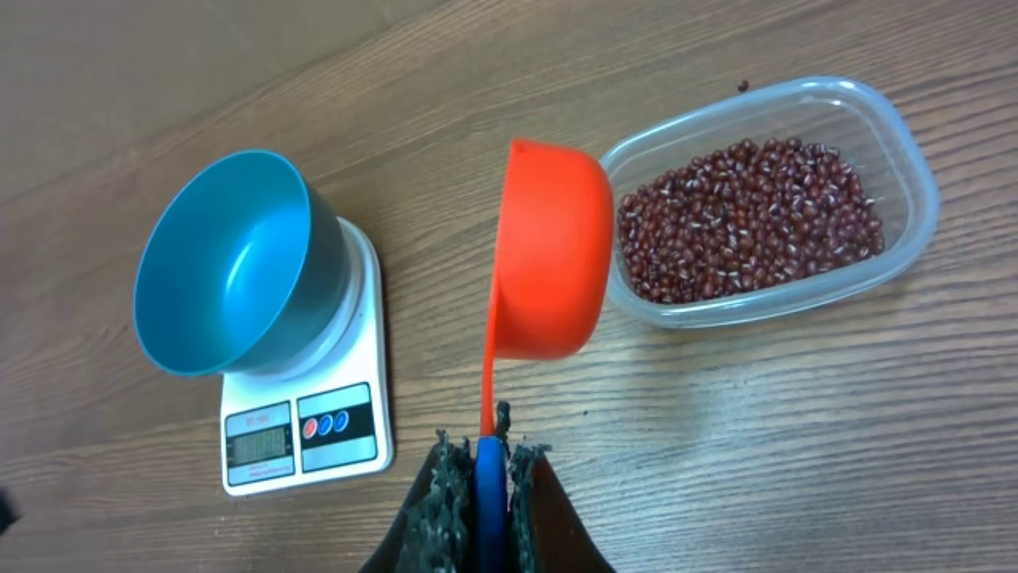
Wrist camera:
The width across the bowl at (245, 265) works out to 0.17 m.
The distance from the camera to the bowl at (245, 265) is 0.44 m.
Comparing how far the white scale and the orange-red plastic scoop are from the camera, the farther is the white scale.
